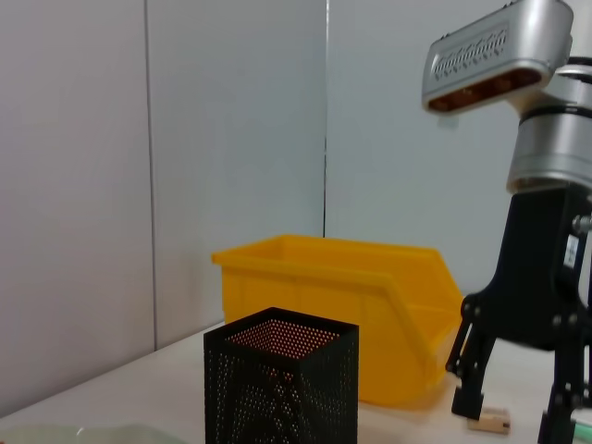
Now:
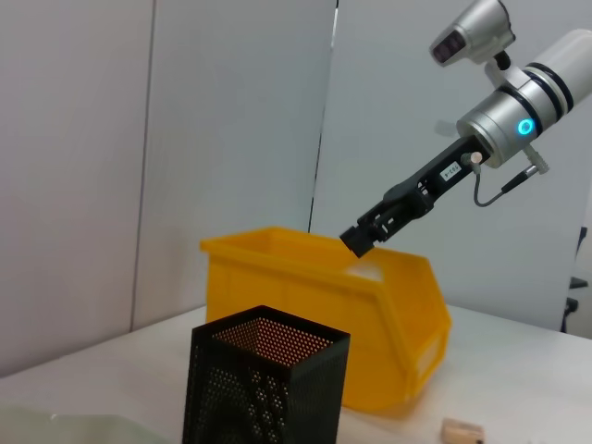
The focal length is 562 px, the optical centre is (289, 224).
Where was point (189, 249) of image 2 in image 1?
[204, 265]
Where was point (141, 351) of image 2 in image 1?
[165, 368]
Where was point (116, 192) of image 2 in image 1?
[127, 216]
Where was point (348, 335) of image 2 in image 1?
[356, 327]
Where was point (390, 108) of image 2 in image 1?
[390, 108]
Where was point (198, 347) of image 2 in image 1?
[211, 351]
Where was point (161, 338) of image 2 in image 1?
[185, 353]
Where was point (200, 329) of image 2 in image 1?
[212, 334]
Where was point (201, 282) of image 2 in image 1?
[220, 296]
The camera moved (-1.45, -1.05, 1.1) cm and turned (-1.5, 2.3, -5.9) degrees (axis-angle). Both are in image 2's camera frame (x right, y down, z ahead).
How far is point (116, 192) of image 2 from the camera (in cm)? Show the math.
Same point in image 1: (127, 216)
Lens distortion: small
Without the rotation = (127, 216) rotated by (1.5, -2.3, 5.9) degrees = (105, 183)
Parallax in x = 105 − 116 = -11 px
Pixels from centre = 105 − 289 = -184 px
Depth = (focal length × move right − pixels from centre × move ahead) ÷ parallax = (562 × (-1.45) − (-184) × 1.1) ÷ (-11) = (-814.9 − (-202.4)) ÷ (-11) = -612.5 ÷ (-11) = 55.7 cm
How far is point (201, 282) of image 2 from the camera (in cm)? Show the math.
Same point in image 1: (220, 296)
Lens distortion: small
Without the rotation = (220, 296) rotated by (1.5, -2.3, 5.9) degrees = (191, 273)
Parallax in x = 191 − 201 = -10 px
Pixels from centre = 191 − 289 = -98 px
Depth = (focal length × move right − pixels from centre × move ahead) ÷ parallax = (562 × (-1.45) − (-98) × 1.1) ÷ (-10) = (-814.9 − (-107.8)) ÷ (-10) = -707.1 ÷ (-10) = 70.7 cm
